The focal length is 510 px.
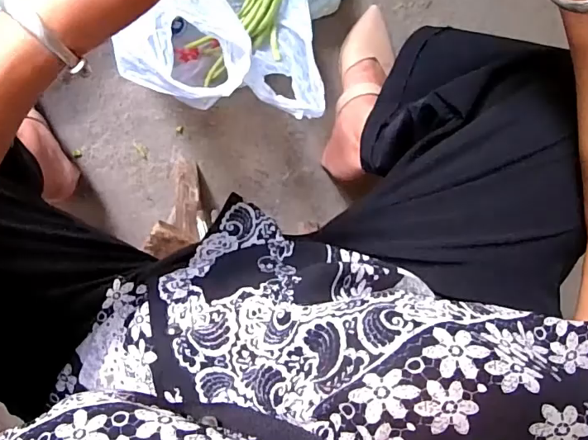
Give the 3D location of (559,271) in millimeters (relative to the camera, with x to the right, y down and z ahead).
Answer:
(215, 48, 371)

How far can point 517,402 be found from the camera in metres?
0.188

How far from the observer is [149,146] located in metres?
0.668

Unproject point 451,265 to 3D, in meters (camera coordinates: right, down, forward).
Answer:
(0.123, 0.037, 0.383)

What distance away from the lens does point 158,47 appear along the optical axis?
447mm

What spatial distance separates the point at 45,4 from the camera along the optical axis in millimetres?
168

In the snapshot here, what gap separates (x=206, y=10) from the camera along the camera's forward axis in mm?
466

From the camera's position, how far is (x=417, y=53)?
1.804 feet

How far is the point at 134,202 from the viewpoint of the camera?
2.263 feet

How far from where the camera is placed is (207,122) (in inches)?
26.92

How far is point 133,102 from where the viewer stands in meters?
0.646

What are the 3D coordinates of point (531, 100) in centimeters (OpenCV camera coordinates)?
(18.5, -8.4, 35.2)
